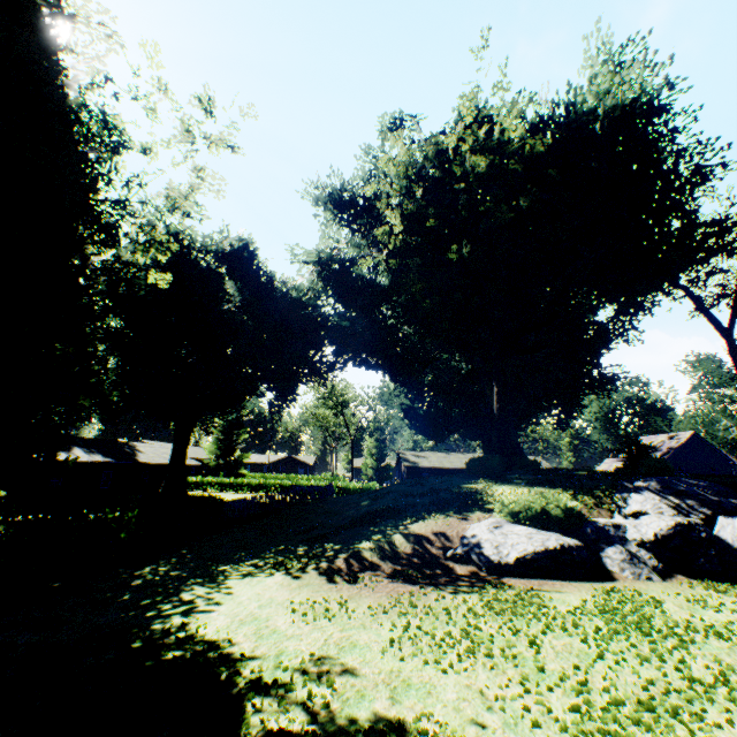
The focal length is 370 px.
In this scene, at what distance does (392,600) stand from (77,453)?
35522 mm

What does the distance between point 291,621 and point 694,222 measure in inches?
1132

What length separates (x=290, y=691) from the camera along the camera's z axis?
4992mm

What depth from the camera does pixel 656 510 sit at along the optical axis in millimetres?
13305

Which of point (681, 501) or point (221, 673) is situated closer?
point (221, 673)

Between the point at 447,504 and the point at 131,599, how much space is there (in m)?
11.8

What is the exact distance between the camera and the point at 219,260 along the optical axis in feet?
110

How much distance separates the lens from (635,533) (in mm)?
12602

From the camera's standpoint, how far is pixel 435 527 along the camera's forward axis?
13758 mm

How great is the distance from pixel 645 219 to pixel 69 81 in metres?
31.0

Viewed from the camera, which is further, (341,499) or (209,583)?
(341,499)

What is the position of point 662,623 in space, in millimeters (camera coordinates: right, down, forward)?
(6210, 5383, 7777)

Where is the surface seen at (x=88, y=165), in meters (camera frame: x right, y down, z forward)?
(-14.86, -10.77, 19.53)

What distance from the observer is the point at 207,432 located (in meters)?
41.8

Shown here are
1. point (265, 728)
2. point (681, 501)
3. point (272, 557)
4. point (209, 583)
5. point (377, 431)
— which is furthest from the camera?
point (377, 431)

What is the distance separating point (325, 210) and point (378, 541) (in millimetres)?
29962

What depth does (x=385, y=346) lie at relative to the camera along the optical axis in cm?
3002

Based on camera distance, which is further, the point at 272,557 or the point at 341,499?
the point at 341,499

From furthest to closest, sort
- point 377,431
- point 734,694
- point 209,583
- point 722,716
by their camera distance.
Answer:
1. point 377,431
2. point 209,583
3. point 734,694
4. point 722,716

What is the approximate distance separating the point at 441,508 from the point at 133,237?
111ft

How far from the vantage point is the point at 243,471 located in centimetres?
7025

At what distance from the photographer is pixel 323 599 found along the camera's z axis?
845cm

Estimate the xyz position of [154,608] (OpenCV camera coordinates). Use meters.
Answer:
(-5.11, 5.74, 8.81)
